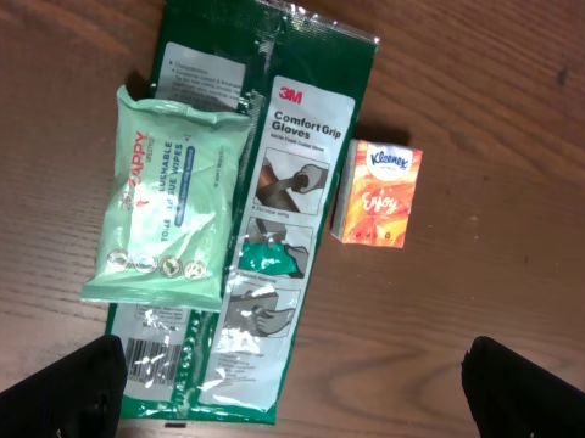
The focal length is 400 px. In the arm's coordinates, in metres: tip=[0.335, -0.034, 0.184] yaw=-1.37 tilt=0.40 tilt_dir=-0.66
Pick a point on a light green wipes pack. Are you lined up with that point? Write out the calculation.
Light green wipes pack: at (179, 144)
Where the gripper would land: (212, 224)
Error right in the picture ≈ -0.019 m
Error up in the picture ≈ 0.049 m
Picture right, in the arm's axes = (cos(yaw), sin(yaw)) = (cos(-1.37), sin(-1.37)) = (0.199, -0.980)
Picture up, in the arm's axes = (-sin(yaw), cos(yaw)) = (0.980, 0.199)
Move = error right × picture right + error up × picture up = -0.019 × (0.199, -0.980) + 0.049 × (0.980, 0.199) = (0.044, 0.028) m
Goal = tip + move = (0.335, -0.034) + (0.044, 0.028) = (0.379, -0.006) m
Distance to move = √(0.044² + 0.028²) = 0.052 m
Lined up (within 0.02 m)? 0.052 ≥ 0.02, so no
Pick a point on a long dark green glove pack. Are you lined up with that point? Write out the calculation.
Long dark green glove pack: at (257, 60)
Where the gripper would land: (212, 224)
Error right in the picture ≈ 0.032 m
Error up in the picture ≈ 0.102 m
Picture right, in the arm's axes = (cos(yaw), sin(yaw)) = (cos(-1.37), sin(-1.37)) = (0.199, -0.980)
Picture up, in the arm's axes = (-sin(yaw), cos(yaw)) = (0.980, 0.199)
Move = error right × picture right + error up × picture up = 0.032 × (0.199, -0.980) + 0.102 × (0.980, 0.199) = (0.106, -0.011) m
Goal = tip + move = (0.335, -0.034) + (0.106, -0.011) = (0.441, -0.045) m
Distance to move = √(0.106² + (-0.011)²) = 0.107 m
Lined up (within 0.02 m)? 0.107 ≥ 0.02, so no
